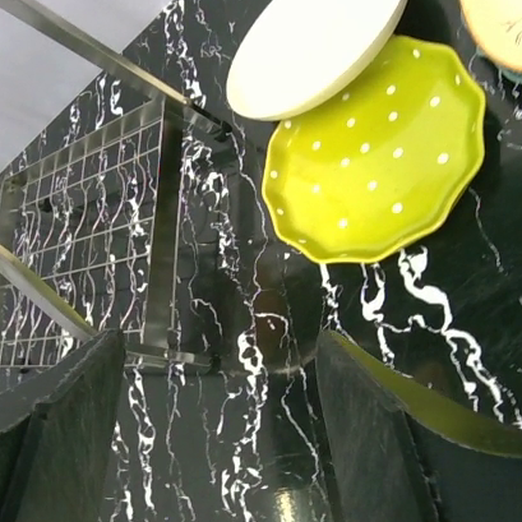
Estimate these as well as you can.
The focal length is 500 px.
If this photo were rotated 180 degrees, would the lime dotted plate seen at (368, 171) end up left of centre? yes
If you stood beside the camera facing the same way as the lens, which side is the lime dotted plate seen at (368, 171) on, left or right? right
